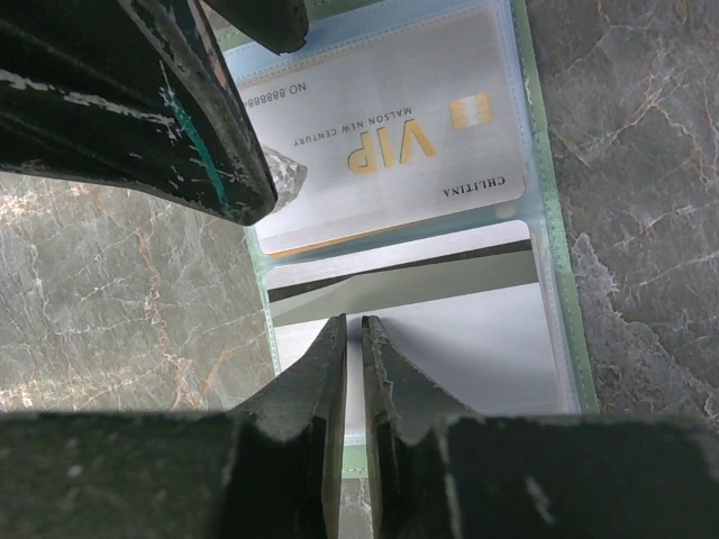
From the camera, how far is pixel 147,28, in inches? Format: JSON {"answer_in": 2.6}
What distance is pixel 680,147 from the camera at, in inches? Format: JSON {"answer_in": 5.5}
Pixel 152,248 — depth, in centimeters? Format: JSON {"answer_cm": 18.6}
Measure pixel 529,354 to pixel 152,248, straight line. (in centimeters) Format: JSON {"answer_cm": 14.1}
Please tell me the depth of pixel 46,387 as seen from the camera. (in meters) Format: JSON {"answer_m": 0.206}
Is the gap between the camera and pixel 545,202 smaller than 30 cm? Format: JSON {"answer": true}
